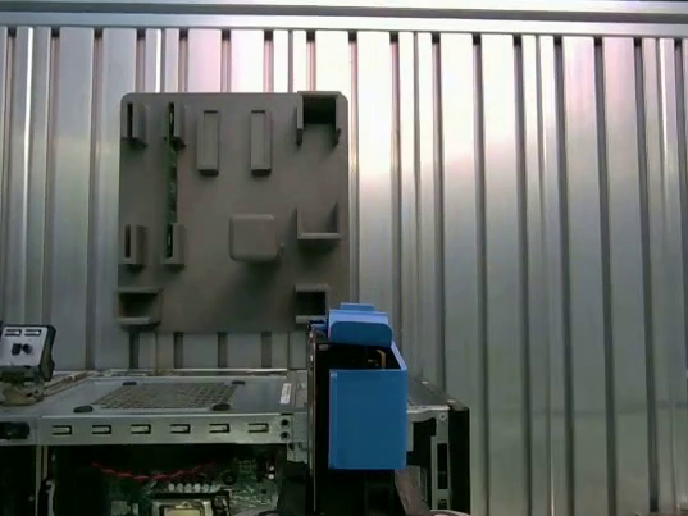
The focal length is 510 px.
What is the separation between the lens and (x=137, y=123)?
42.9cm

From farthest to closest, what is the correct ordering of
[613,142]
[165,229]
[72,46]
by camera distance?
[613,142]
[72,46]
[165,229]

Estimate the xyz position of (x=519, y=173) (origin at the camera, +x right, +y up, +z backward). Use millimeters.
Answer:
(165, 80, -487)

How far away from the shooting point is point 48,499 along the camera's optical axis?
1.141 ft

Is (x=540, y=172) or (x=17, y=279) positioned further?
(x=540, y=172)

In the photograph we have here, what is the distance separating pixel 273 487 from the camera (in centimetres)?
42.9

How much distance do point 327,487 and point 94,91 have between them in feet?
1.475

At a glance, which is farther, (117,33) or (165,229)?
(117,33)

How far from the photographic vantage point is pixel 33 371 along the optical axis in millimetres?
313

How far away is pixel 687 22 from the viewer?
51.2cm

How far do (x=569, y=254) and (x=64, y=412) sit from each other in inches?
17.13

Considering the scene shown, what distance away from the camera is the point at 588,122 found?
496 millimetres

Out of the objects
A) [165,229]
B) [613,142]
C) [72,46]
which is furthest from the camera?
[613,142]

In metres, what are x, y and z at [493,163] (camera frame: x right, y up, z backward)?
(0.141, 0.089, -0.486)

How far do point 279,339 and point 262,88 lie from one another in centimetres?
23.2

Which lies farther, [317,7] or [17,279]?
[317,7]

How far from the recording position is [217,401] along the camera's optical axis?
1.031 feet

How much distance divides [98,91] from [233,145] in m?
0.137

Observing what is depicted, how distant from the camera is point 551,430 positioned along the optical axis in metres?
0.472

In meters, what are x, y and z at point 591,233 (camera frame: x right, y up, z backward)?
(0.233, 0.023, -0.488)

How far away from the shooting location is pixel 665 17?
0.510m

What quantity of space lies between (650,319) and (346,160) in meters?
0.323

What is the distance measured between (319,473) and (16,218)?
0.435m
